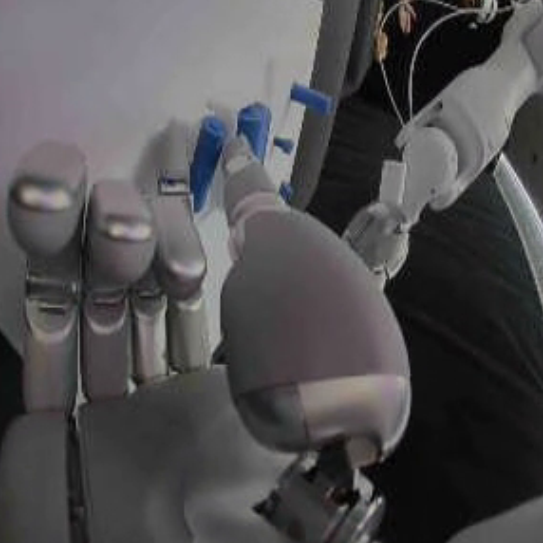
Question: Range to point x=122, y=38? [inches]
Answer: It's about 2.8 inches away.

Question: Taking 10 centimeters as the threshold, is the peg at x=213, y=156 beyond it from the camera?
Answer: yes

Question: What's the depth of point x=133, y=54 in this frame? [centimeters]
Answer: Point x=133, y=54 sits about 7.9 centimeters away.

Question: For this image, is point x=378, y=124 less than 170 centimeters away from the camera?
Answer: no

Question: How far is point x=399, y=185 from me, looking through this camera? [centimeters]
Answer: Around 37.3 centimeters.

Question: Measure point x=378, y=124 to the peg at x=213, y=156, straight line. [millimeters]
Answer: Approximately 2632 millimeters.

